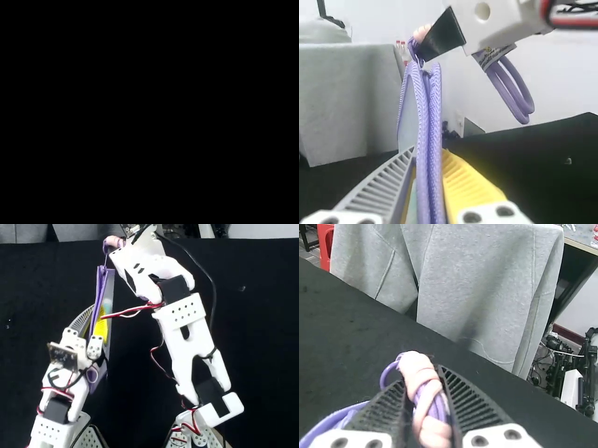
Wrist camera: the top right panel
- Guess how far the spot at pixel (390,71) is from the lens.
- Around 58.2 cm.
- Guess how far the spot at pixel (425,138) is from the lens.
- Around 11.6 cm.
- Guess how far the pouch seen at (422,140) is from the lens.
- Around 11.5 cm.
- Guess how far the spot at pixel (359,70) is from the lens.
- Around 53.4 cm.
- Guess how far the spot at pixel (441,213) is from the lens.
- Around 9.8 cm.
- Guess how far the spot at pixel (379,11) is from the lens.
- Around 185.8 cm.
